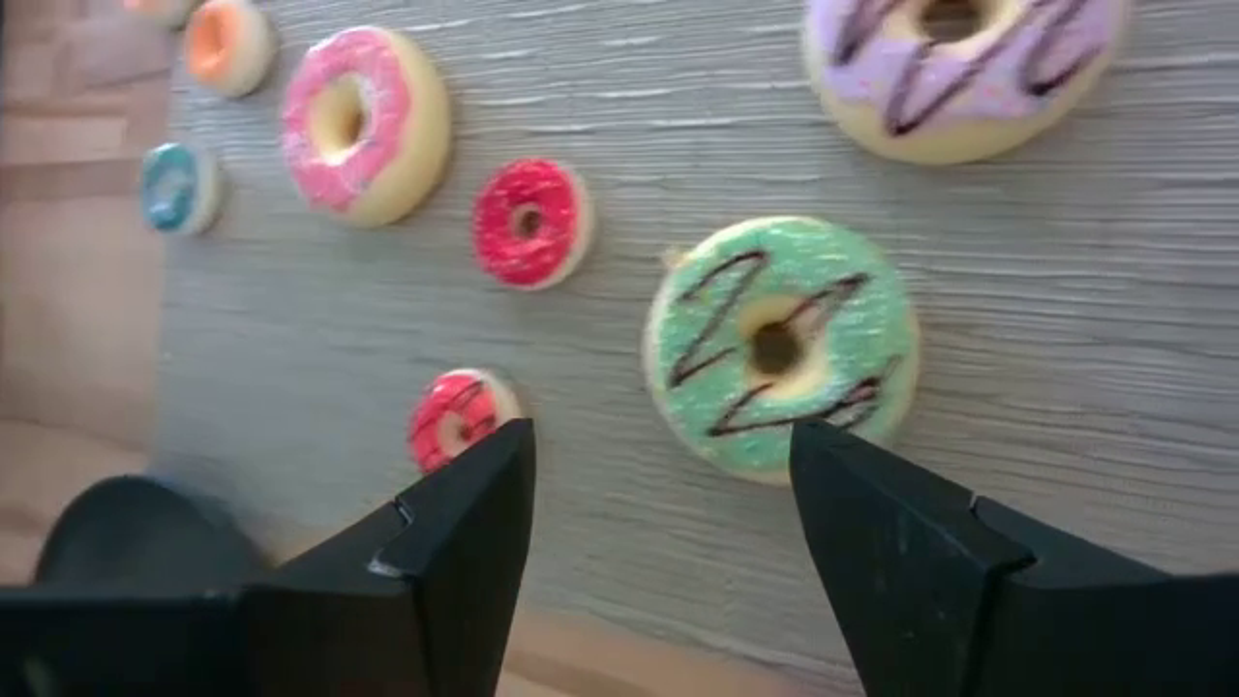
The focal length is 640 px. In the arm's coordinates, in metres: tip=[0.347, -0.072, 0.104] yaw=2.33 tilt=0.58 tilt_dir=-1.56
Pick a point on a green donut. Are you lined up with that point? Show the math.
Green donut: at (781, 328)
Spot straight below the gripper: (802, 412)
Offset right in the image ≈ -0.004 m
Offset up in the image ≈ 0.027 m
Image right, in the arm's axes = (cos(yaw), sin(yaw)) = (cos(2.33), sin(2.33)) = (-0.688, 0.725)
Image up, in the arm's axes = (-sin(yaw), cos(yaw)) = (-0.725, -0.688)
Move = offset right · image right + offset up · image up = -0.004 · (-0.688, 0.725) + 0.027 · (-0.725, -0.688) = (-0.017, -0.021) m
New position = tip + move = (0.347, -0.072) + (-0.017, -0.021) = (0.330, -0.093) m
Length of the move = √((-0.017)² + (-0.021)²) = 0.027 m
Lined up (within 0.02 m)? 0.027 ≥ 0.02, so no
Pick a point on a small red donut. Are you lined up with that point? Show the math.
Small red donut: at (531, 210)
Spot straight below the gripper: (802, 412)
Offset right in the image ≈ -0.098 m
Offset up in the image ≈ 0.075 m
Image right, in the arm's axes = (cos(yaw), sin(yaw)) = (cos(2.33), sin(2.33)) = (-0.688, 0.725)
Image up, in the arm's axes = (-sin(yaw), cos(yaw)) = (-0.725, -0.688)
Move = offset right · image right + offset up · image up = -0.098 · (-0.688, 0.725) + 0.075 · (-0.725, -0.688) = (0.013, -0.123) m
New position = tip + move = (0.347, -0.072) + (0.013, -0.123) = (0.360, -0.195) m
Length of the move = √(0.013² + (-0.123)²) = 0.124 m
Lined up (within 0.02 m)? 0.124 ≥ 0.02, so no
